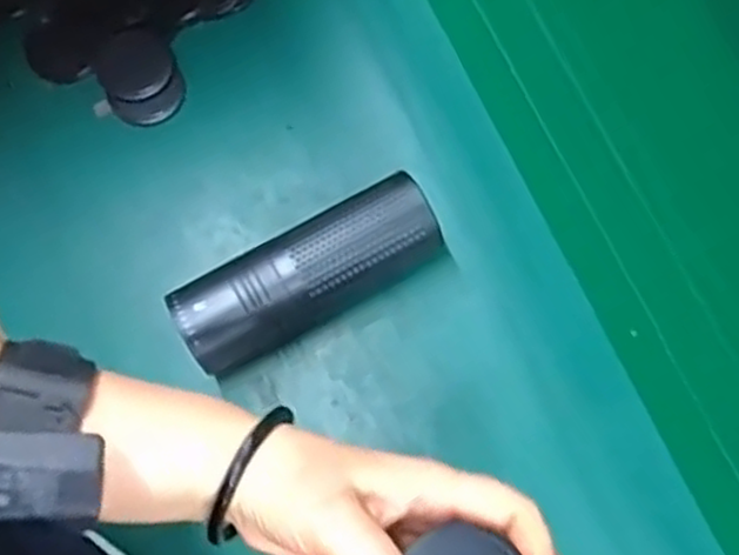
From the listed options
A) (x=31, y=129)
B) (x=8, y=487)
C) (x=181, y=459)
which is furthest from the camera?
(x=31, y=129)

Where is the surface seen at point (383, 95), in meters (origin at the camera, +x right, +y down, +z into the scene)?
(0.010, -0.131, 0.605)

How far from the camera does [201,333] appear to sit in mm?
489

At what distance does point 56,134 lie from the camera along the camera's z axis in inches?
22.64

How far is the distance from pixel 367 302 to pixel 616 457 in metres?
0.188

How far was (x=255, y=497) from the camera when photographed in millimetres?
332

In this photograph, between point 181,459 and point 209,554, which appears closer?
point 181,459

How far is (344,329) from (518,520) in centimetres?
23.2

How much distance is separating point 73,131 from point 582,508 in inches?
16.50

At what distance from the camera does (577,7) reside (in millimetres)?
1058

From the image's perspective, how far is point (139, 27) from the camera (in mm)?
583

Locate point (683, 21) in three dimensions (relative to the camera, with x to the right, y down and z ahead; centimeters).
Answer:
(38.5, -31.4, 101.8)

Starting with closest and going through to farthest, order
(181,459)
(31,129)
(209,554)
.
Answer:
(181,459), (209,554), (31,129)

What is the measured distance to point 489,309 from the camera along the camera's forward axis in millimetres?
550

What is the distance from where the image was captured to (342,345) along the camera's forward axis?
53.6cm

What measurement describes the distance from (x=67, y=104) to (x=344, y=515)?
1.298ft

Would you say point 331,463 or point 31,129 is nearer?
point 331,463

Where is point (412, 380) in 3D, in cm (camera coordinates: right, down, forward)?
(2.8, 6.5, 53.1)

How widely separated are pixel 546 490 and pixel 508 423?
0.050 metres

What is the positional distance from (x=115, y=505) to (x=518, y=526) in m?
0.155

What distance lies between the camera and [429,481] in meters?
0.333

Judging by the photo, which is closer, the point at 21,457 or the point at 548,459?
the point at 21,457

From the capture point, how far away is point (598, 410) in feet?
1.770
